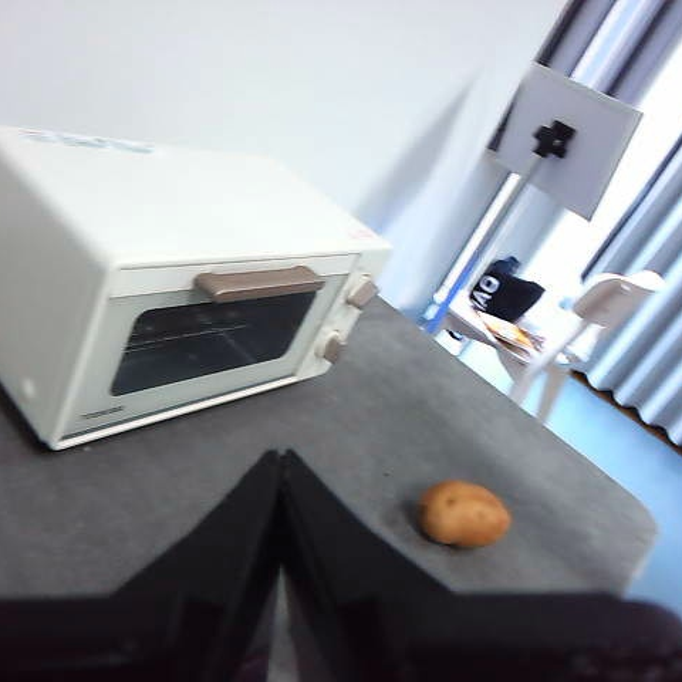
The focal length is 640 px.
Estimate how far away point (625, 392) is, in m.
3.168
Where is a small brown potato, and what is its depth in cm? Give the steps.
Position in the image: (466, 513)
Endpoints: (418, 514), (510, 514)
Size in the image = 510 - 418 = 92 px
Actual size ~ 9.2 cm
Depth = focal length * actual size / size in the image = 640 * 9.2 / 92 = 64.0 cm
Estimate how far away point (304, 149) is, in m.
1.121
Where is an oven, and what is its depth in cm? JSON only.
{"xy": [162, 290], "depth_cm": 47.3}
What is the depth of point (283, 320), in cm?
63.1
